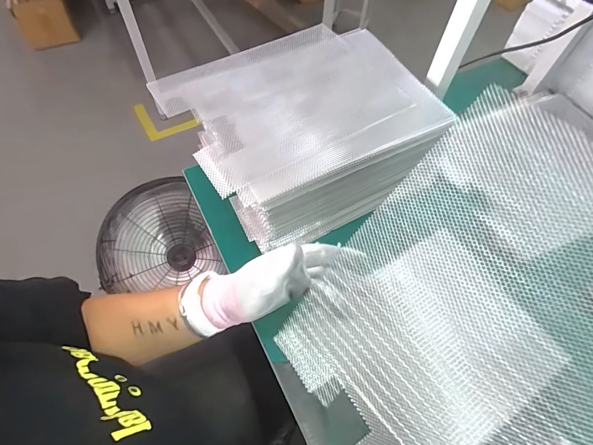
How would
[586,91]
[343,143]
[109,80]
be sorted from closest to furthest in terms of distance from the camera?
1. [343,143]
2. [586,91]
3. [109,80]

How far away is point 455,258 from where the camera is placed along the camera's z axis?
0.49 metres

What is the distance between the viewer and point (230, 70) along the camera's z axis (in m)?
0.56

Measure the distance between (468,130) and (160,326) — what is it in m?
0.48

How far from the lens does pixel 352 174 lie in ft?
1.61

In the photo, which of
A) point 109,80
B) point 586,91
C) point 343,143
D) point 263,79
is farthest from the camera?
point 109,80

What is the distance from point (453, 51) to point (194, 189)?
0.49 metres

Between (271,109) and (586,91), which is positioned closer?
(271,109)

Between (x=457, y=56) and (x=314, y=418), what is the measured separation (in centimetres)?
56.1

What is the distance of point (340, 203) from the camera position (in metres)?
0.53

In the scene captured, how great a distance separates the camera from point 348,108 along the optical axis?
1.735 feet

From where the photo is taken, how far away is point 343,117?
0.52 m

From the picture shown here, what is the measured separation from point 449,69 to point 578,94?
0.38 meters

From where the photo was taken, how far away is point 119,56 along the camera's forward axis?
1.88 m

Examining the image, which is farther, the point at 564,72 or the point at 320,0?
the point at 320,0

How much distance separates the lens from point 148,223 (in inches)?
39.64

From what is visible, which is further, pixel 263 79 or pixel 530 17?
pixel 530 17

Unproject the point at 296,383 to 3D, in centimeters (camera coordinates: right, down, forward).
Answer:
(0.0, 20.9, 45.5)

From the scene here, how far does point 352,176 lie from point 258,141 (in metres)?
0.14

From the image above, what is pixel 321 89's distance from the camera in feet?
1.83

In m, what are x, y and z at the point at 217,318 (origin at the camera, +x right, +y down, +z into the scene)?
(-0.081, 0.099, 0.359)

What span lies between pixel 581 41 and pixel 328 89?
527 mm

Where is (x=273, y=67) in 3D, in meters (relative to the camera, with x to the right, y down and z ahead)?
(-0.039, -0.258, 0.580)
